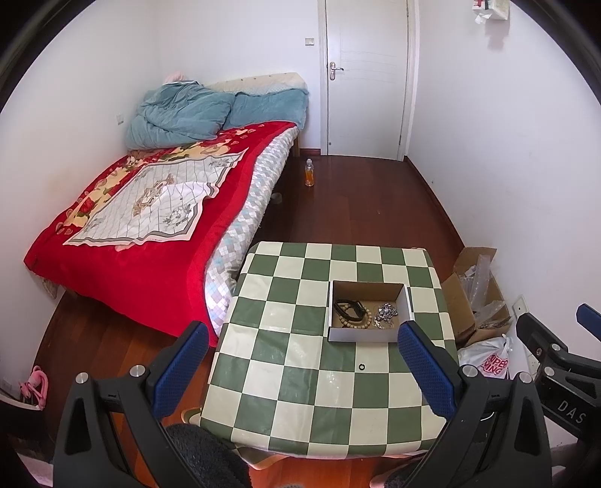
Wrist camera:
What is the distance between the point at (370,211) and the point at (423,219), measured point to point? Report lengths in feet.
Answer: 1.4 feet
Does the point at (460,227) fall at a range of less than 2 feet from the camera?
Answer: no
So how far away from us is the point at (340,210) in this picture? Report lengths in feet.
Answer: 5.4 feet
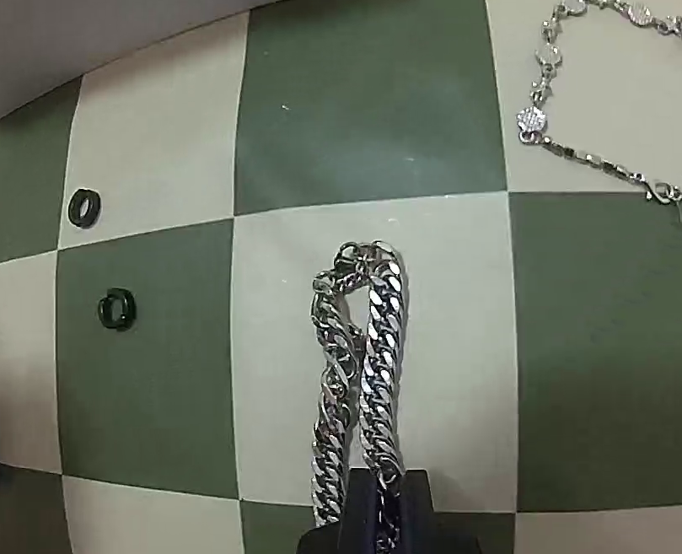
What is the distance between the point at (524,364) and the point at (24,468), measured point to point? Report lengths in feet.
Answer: 0.6 feet
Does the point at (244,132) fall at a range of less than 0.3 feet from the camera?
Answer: no
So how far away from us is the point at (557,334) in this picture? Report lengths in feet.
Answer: 0.4 feet
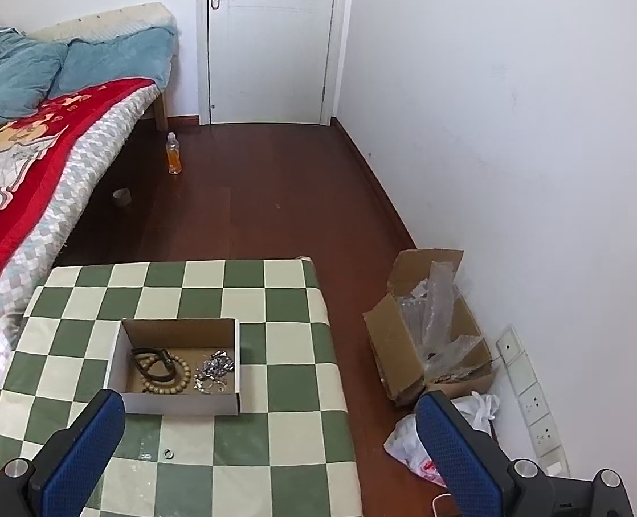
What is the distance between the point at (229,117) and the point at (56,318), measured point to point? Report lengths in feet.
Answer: 7.1 feet
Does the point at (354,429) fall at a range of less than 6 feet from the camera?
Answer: yes
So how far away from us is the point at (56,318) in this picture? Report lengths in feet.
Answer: 1.7 feet
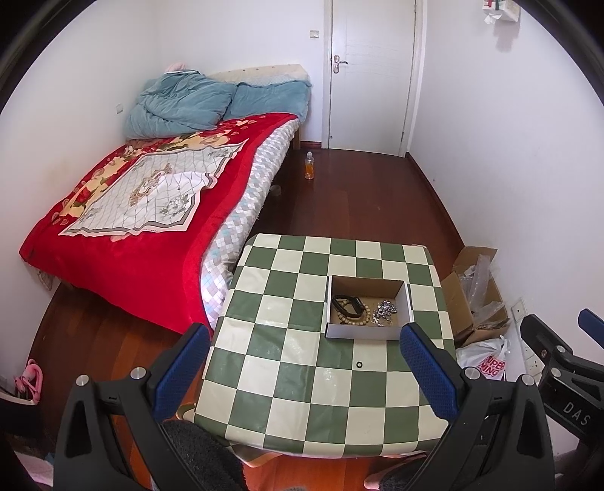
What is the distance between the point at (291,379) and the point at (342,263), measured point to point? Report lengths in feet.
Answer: 1.1 feet
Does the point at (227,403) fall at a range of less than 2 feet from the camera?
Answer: yes
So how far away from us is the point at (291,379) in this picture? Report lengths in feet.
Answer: 1.4 feet
